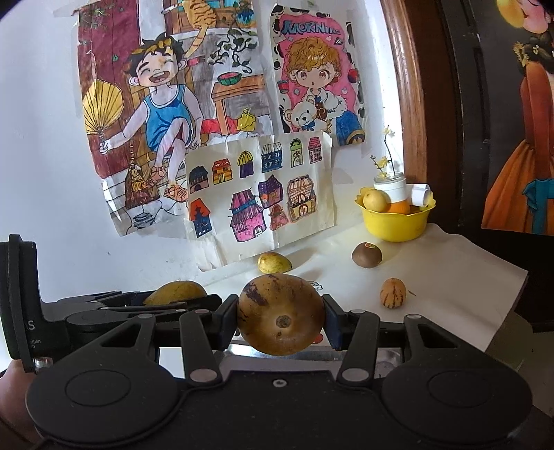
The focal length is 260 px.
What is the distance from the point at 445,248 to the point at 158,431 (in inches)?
26.07

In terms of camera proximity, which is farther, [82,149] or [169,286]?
[82,149]

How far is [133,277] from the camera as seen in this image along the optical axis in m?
0.49

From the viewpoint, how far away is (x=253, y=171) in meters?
0.53

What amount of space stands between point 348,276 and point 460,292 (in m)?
0.24

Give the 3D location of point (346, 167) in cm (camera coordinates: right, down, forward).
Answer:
(17.6, -18.9, 65.0)

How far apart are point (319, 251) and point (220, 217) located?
0.26m

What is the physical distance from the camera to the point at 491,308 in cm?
34.6

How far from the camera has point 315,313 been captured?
116 mm

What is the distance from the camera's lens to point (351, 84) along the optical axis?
1.864 feet

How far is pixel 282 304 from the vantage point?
0.11 m

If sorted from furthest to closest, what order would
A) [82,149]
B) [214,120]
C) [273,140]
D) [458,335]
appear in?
[273,140], [214,120], [82,149], [458,335]

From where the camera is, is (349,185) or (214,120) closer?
(214,120)

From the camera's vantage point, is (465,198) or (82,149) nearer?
(82,149)

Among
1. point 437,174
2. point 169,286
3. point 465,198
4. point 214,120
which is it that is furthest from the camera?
point 465,198

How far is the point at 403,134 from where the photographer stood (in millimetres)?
611

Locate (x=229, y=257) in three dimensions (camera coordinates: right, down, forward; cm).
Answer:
(-11.0, 3.9, 55.9)

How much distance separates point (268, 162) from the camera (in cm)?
53.9

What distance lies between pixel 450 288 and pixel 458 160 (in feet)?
1.64

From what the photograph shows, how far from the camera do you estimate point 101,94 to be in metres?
0.33

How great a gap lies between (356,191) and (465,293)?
15.90 inches

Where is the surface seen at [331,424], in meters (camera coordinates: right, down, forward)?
(0.010, 0.037, 0.041)

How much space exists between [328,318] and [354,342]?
0.139 feet
